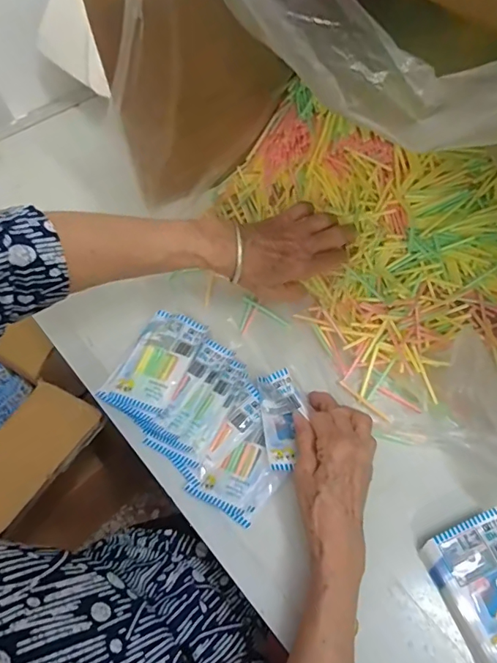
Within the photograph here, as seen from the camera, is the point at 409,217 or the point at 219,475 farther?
the point at 409,217

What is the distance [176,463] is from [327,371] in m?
0.175

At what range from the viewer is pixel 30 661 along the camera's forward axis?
0.239m

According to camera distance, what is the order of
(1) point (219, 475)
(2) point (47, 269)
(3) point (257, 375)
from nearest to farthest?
1. (2) point (47, 269)
2. (1) point (219, 475)
3. (3) point (257, 375)

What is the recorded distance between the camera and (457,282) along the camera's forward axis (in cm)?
46.8

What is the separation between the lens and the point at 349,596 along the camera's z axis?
0.329m

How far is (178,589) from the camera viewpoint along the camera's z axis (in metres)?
0.411

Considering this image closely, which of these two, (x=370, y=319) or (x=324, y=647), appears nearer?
(x=324, y=647)

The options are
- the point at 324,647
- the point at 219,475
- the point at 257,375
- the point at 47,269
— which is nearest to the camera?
the point at 324,647

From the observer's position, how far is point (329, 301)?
1.594 ft

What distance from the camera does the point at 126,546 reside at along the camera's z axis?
1.568 ft

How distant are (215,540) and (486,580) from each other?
0.234m

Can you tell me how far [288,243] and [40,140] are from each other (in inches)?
16.37

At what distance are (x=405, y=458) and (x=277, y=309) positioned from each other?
0.209 metres

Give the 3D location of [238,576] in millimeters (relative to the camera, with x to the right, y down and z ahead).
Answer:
(-8, 214, 380)

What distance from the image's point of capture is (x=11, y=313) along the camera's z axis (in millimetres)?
378

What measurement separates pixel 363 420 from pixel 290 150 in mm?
331

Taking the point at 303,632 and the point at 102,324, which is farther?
the point at 102,324

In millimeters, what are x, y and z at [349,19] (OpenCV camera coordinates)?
(53, -160, 236)

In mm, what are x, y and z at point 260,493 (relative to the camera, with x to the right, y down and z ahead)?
(12, 147, 395)

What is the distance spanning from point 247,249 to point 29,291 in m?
0.183

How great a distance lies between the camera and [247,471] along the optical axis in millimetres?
398

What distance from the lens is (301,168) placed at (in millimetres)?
535
